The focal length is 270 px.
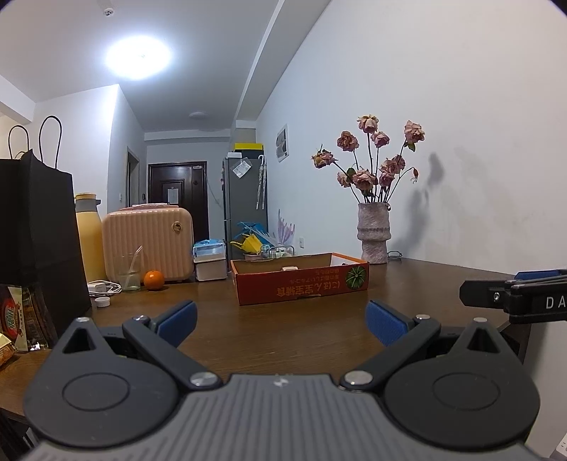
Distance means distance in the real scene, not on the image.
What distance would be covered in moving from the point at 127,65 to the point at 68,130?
3.490 feet

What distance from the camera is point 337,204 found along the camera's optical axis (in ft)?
5.539

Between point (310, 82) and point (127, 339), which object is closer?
point (127, 339)

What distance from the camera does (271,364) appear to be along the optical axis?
0.310 meters

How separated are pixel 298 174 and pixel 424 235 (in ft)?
4.997

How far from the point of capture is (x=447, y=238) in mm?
854

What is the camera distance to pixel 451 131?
0.768m

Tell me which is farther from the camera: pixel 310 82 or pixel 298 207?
pixel 298 207

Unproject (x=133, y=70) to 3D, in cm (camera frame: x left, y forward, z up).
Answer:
(168.3, 218.7, 186.9)

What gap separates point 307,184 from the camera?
84.47 inches

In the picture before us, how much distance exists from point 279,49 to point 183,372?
8.835 feet

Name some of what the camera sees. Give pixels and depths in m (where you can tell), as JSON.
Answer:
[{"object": "tissue box", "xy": [210, 259], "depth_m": 0.796}, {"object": "straw", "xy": [134, 259], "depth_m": 0.696}, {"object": "orange", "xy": [153, 279], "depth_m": 0.676}, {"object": "black paper bag", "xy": [39, 241]}, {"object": "brown wooden table", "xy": [284, 333], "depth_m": 0.405}, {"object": "shallow red cardboard box", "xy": [301, 285], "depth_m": 0.586}]

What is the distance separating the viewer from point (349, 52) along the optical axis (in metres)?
1.307

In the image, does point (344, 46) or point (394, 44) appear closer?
point (394, 44)

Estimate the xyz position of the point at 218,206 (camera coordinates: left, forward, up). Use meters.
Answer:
(1.235, 4.948, 0.577)

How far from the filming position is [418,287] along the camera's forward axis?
0.604m

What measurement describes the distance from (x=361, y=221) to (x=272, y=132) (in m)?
2.415

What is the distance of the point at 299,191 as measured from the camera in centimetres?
235.0
